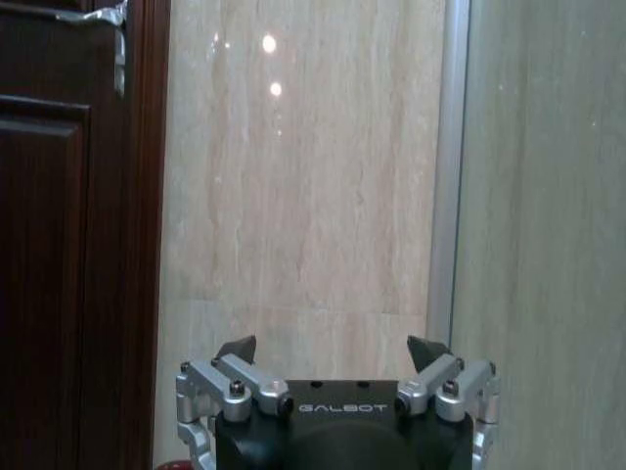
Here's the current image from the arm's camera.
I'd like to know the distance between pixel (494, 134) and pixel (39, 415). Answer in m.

around 0.941 m

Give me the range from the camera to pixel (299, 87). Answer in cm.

around 52.9 cm

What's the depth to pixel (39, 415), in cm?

around 64.1 cm

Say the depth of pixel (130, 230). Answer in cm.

around 52.4 cm

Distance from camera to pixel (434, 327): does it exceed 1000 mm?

no

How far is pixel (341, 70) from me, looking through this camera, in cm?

around 53.0 cm

